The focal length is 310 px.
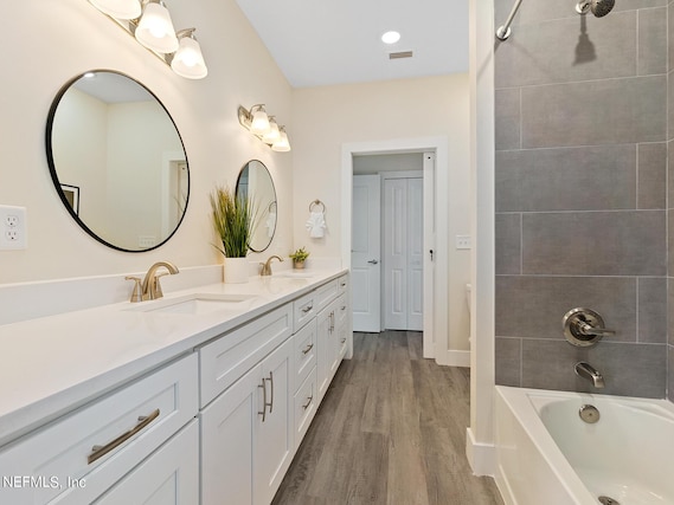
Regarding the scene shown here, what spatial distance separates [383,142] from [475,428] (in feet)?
7.72

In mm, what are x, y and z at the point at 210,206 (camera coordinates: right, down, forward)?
(-709, -257, 1739)

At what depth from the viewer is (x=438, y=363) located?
2.83 meters

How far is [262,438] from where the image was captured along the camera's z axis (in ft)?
3.56

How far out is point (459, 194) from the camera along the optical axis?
280 cm

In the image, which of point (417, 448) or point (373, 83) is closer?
point (417, 448)

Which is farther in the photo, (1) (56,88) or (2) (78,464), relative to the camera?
(1) (56,88)

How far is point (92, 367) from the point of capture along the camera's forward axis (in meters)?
0.51

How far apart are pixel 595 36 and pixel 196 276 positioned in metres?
2.14

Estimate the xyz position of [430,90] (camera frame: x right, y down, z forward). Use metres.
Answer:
(0.84, -1.46, 2.83)

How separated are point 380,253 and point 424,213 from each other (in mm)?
997

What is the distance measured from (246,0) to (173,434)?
2.42m

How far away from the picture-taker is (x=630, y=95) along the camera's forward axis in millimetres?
1357

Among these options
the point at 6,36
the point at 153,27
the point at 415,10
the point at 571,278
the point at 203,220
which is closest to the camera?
the point at 6,36

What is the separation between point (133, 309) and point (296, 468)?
1.04 meters

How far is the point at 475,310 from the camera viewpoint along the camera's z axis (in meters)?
1.52

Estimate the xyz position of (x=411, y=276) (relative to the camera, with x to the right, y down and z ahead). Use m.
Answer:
(0.94, 0.30, 3.96)

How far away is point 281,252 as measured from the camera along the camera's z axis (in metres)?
2.78

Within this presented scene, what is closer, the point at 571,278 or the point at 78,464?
the point at 78,464

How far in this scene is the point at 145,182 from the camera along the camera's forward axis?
4.30 feet

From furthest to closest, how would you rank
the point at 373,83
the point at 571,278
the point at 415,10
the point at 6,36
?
the point at 373,83 → the point at 415,10 → the point at 571,278 → the point at 6,36

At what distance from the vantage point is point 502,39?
1.46 meters

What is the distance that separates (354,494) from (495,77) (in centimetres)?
196
